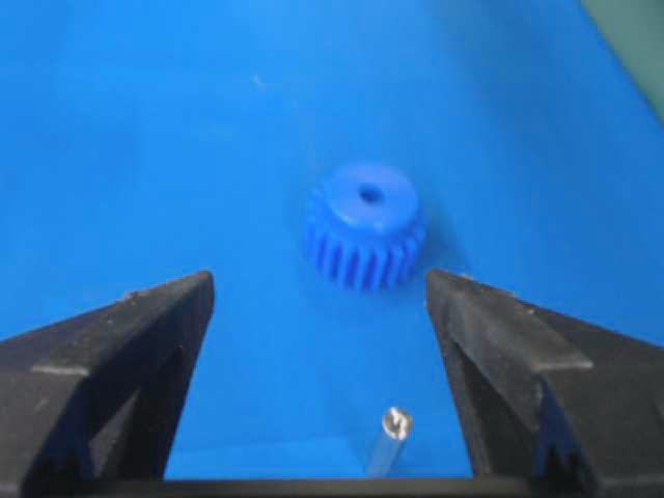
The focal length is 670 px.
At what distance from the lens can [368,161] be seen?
42.8 centimetres

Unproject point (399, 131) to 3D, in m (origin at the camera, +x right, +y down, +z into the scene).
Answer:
(0.048, -0.085, 0.452)

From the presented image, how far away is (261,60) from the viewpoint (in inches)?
19.27

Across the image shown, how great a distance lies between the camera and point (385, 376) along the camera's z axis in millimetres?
324

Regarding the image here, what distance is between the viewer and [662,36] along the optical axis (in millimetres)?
501

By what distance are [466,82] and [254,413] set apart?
0.31m

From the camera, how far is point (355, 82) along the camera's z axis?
483 millimetres

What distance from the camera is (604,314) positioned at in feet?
1.19

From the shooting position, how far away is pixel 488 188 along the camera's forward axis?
422 mm

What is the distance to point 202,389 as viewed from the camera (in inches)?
12.14

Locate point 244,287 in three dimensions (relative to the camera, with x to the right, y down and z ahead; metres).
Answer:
(-0.043, 0.015, 0.351)

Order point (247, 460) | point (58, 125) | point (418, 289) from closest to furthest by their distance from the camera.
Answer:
point (247, 460)
point (418, 289)
point (58, 125)

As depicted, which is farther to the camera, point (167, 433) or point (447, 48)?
point (447, 48)

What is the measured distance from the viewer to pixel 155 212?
0.38 meters

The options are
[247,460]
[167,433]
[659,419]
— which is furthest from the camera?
[247,460]

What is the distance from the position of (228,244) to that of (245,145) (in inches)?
3.33

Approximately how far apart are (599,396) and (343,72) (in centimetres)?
43.8

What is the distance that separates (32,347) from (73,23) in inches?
18.31

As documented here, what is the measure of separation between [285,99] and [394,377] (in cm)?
22.5

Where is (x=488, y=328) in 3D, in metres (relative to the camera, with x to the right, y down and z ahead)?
(0.026, 0.011, 0.110)

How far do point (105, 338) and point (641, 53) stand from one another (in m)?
0.52

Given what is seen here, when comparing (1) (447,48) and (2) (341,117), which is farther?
(1) (447,48)

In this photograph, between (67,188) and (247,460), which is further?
(67,188)
